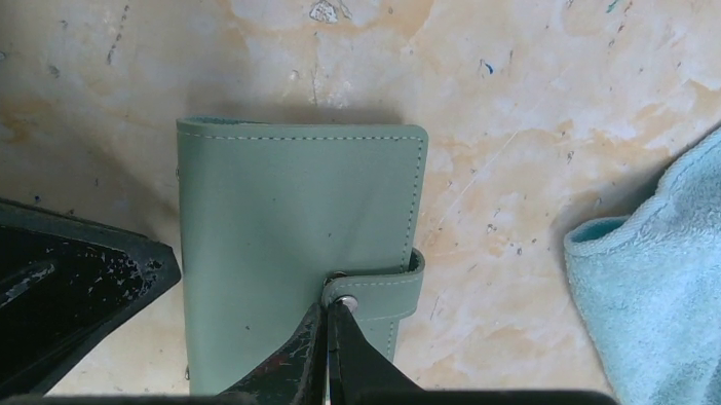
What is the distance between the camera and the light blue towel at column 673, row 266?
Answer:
The camera is 18 centimeters from the light blue towel.
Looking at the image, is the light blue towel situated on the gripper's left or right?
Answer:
Hmm, right.
